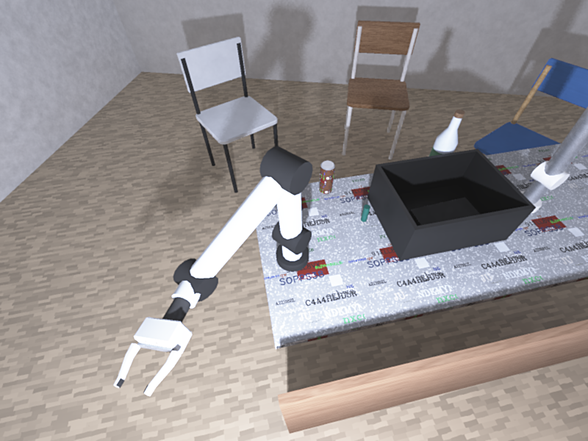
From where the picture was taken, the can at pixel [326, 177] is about 44 in away.
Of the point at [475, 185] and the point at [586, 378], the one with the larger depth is the point at [586, 378].
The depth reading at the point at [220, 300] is 65 in.
